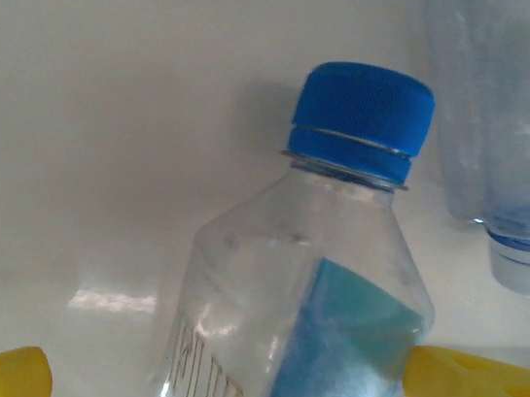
On a centred gripper, which side is a bumper pad against the blue cap seen at column 362, row 115 least needed, right or left? Answer: left
To centre the blue cap seen at column 362, row 115, which direction would be counterproductive to pan, left or right? Answer: left
